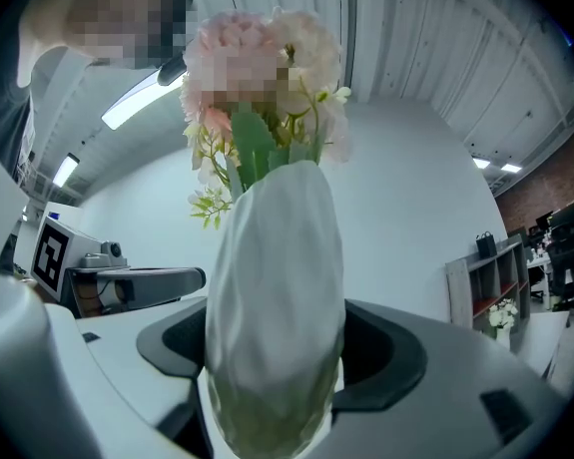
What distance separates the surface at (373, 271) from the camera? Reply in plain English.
Looks like 0.610 metres.
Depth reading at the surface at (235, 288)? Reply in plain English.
It's about 0.068 metres away.
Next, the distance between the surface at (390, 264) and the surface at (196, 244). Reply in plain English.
Roughly 0.982 metres in a straight line.
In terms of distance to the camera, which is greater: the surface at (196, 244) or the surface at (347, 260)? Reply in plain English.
The surface at (196, 244) is the more distant one.
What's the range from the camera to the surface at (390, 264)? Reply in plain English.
The surface at (390, 264) sits about 0.606 metres away.
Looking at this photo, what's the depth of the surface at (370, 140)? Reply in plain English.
0.820 metres from the camera.
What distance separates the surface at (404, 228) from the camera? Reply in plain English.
Close to 0.644 metres.
